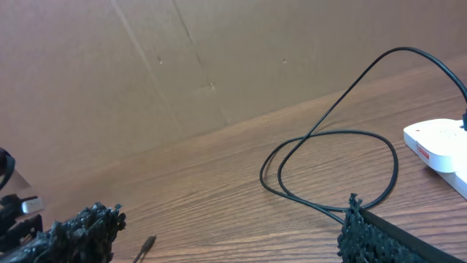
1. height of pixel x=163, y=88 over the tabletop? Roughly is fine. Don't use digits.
One hundred fifty-eight millimetres
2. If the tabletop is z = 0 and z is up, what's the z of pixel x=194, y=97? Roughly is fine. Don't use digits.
One hundred five millimetres
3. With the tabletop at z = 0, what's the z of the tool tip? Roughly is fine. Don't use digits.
One hundred eighty-five millimetres
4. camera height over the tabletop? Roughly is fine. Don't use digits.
Two hundred fifty-two millimetres
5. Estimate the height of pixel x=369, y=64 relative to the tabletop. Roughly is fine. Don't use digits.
Thirty-eight millimetres
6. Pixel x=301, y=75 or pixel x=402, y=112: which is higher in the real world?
Pixel x=301, y=75
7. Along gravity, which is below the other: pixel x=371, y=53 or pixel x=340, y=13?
Pixel x=371, y=53
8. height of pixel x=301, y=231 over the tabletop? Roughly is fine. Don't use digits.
Zero millimetres
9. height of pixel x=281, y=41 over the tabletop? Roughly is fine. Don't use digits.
One hundred sixty millimetres
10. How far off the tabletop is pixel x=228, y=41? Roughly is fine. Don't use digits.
Two hundred five millimetres
